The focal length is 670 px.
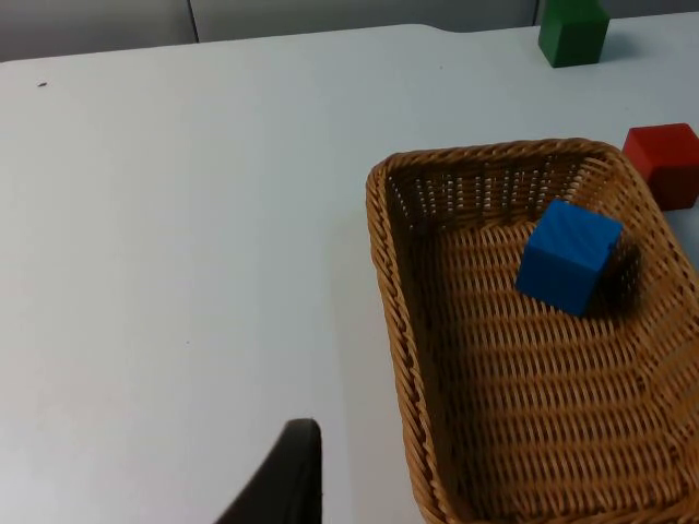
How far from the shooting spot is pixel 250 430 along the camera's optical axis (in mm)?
433

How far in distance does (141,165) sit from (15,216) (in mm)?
113

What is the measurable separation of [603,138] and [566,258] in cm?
23.1

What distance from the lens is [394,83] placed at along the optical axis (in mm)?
688

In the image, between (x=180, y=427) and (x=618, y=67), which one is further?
(x=618, y=67)

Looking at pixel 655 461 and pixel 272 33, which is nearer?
pixel 655 461

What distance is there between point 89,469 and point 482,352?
26.4cm

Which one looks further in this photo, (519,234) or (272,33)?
(272,33)

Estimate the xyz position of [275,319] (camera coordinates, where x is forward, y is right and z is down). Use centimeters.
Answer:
(49.1, -5.7, 3.3)

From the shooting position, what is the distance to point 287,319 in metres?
0.491

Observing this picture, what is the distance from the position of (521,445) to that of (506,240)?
0.175 m

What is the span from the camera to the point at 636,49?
715 millimetres

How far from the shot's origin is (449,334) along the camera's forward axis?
46.9 cm

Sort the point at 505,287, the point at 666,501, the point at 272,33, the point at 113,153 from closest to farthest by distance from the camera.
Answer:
the point at 666,501
the point at 505,287
the point at 113,153
the point at 272,33

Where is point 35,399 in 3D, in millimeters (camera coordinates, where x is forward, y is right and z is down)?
(454, -214, 84)

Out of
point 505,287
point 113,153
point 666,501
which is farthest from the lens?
point 113,153

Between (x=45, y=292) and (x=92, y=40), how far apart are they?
1.332ft

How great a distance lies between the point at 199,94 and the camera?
68.5 cm

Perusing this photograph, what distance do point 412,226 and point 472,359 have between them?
0.126 metres

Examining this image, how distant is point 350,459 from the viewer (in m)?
0.418

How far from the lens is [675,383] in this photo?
0.416m

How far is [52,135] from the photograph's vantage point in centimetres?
64.5

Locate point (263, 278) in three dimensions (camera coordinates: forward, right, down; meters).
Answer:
(0.518, -0.070, 0.004)
